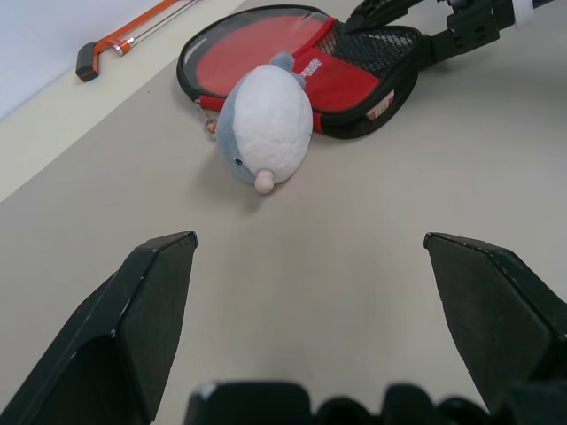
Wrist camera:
| point x=278, y=58 depth value | 12.2 in |
| excess range of point x=262, y=17 relative to point x=280, y=72 | 6.4 in |
| point x=168, y=246 depth value | 3.2 in |
| nearest to cam (point x=129, y=21|point x=213, y=216) | point x=213, y=216 |
| viewer distance to point x=186, y=117 | 13.9 in |
| Euclidean distance point x=168, y=246 to point x=262, y=17 | 15.9 in |
